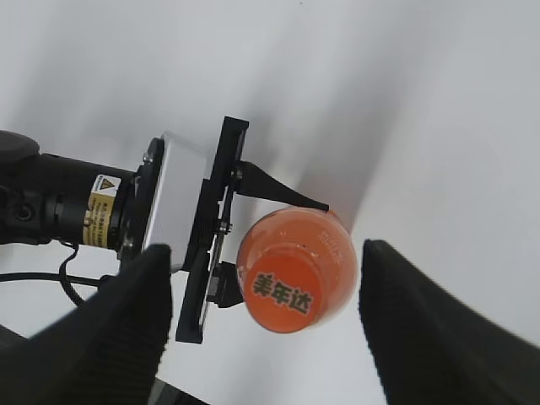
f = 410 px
Operator question: how far should I jog the arm left/right and up/down to center on the cap at (291, 288)?
Answer:
right: 9 millimetres, down: 19 millimetres
Compute the distance along the gripper's forward axis from the finger tips to the cap at (291, 288).
Answer:
about 18 millimetres
